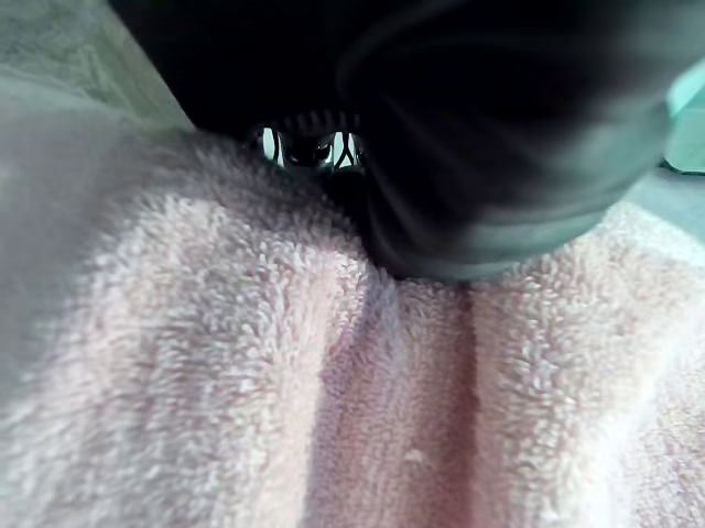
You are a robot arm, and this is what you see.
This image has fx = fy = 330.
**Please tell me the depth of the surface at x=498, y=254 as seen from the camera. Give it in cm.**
roughly 9.4 centimeters

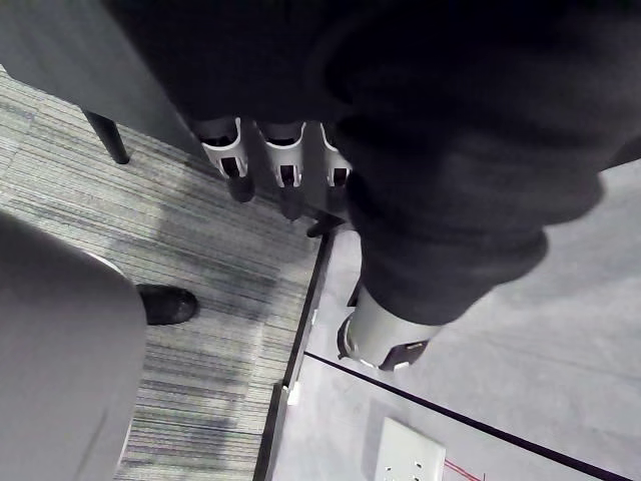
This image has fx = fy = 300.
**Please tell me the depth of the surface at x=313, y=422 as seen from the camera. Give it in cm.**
roughly 57.2 centimeters

